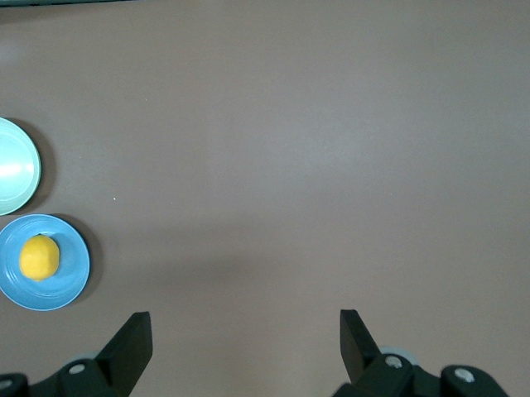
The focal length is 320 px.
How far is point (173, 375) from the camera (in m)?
0.682
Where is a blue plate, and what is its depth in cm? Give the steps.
Position in the image: (50, 294)
Opposite edges: (44, 215), (44, 310)
Apparent size = 310 - 215 = 95 px
Real size ~ 19.3 cm
Distance = focal length * real size / apparent size = 320 * 19.3 / 95 = 65.0 cm
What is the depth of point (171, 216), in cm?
65.5
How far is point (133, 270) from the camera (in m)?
0.666
